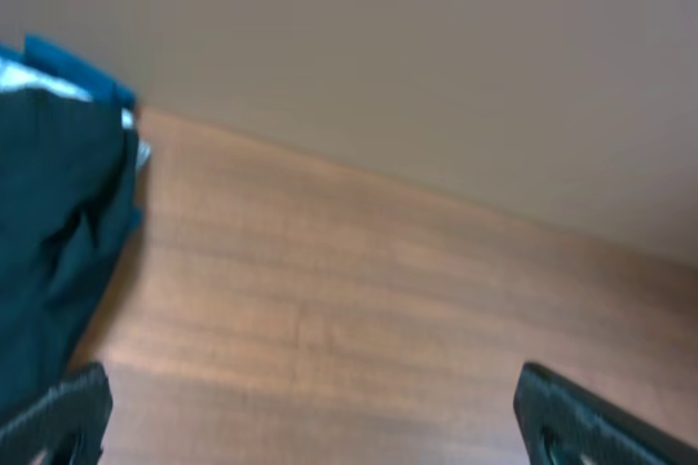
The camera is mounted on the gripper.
Must the jaws be moved left so they line up with the black fabric garment @ <18, 159>? True or false?
True
what's the forward distance to the black fabric garment @ <18, 159> from the fingertips along the approach axis
Give it in millimetres. Roughly is fine. Tell me briefly.
Around 298 millimetres forward.
